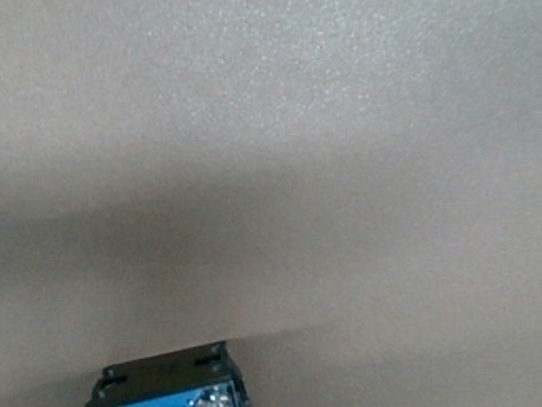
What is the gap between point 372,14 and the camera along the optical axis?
15.5 cm

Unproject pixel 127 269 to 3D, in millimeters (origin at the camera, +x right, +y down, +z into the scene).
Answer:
(-36, 16, 158)

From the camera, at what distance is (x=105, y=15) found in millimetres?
150

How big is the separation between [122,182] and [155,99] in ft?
0.07

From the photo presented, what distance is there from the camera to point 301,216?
0.16 metres

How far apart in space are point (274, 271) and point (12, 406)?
0.08 metres

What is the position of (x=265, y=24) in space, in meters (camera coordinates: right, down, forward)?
(-0.001, -0.042, 0.153)

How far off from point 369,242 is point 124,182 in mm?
62

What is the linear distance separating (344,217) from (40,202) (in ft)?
0.24

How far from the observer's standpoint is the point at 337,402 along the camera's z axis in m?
0.17

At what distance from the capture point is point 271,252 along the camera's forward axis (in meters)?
0.16

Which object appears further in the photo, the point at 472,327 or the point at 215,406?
the point at 472,327

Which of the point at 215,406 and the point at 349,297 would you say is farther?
the point at 349,297

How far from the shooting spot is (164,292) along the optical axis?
6.27 inches

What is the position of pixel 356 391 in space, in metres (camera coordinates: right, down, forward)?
(0.022, 0.049, 0.167)

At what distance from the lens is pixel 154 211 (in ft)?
0.51

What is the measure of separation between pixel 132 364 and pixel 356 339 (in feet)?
0.19

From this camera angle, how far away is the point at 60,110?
0.15 m

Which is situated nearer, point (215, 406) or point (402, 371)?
point (215, 406)

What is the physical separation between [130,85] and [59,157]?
0.96 inches

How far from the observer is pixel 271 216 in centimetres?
15.9
